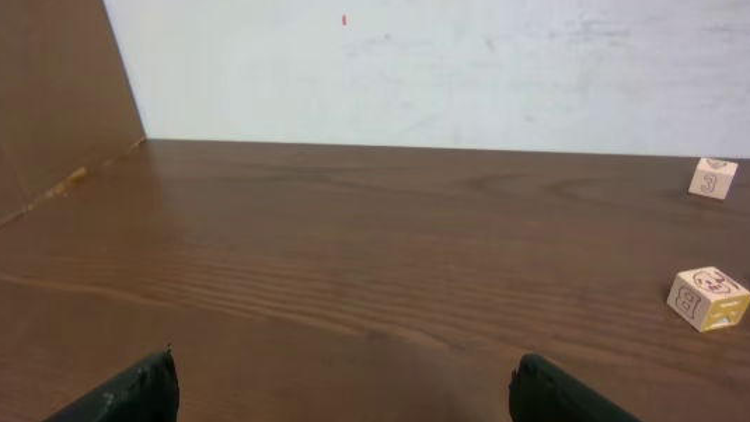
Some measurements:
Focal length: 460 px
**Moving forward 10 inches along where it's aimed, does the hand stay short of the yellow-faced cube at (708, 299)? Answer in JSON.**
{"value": false}

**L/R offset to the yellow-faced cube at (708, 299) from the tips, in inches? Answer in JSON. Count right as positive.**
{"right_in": 9.5}

